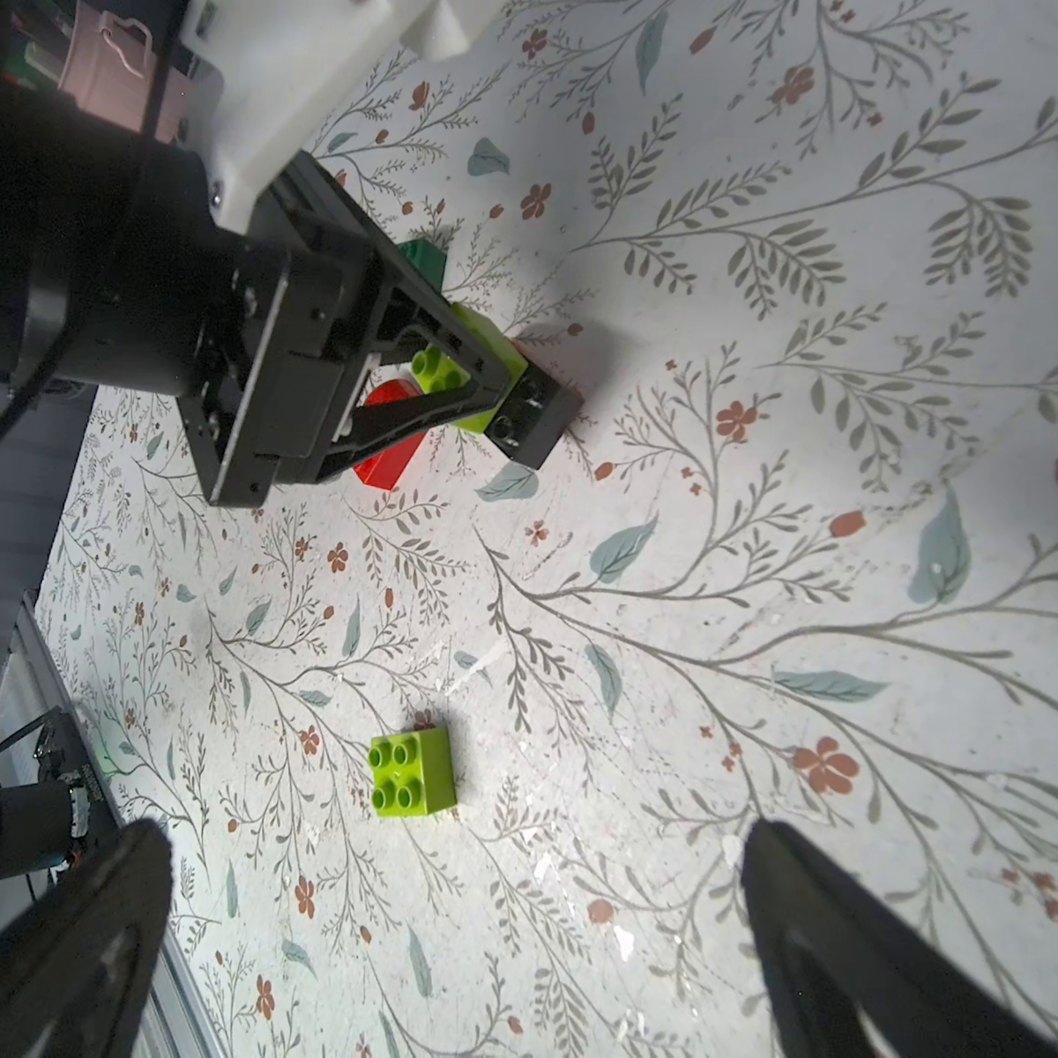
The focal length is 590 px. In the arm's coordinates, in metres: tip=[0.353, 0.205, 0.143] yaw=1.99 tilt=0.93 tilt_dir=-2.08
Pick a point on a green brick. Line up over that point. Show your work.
Green brick: at (410, 758)
Spot straight below the gripper: (718, 761)
Gap right in the picture ≈ -0.123 m
Gap up in the picture ≈ -0.008 m
Picture right, in the arm's axes = (cos(yaw), sin(yaw)) = (cos(1.99), sin(1.99)) = (-0.407, 0.913)
Picture up, in the arm's axes = (-sin(yaw), cos(yaw)) = (-0.913, -0.407)
Move = gap right · picture right + gap up · picture up = -0.123 · (-0.407, 0.913) + (-0.008) · (-0.913, -0.407) = (0.057, -0.109) m
New position = tip + move = (0.353, 0.205) + (0.057, -0.109) = (0.410, 0.096) m
Length of the move = √(0.057² + (-0.109)²) = 0.123 m
Lined up before moving (within 0.02 m)? 0.123 ≥ 0.02, so no
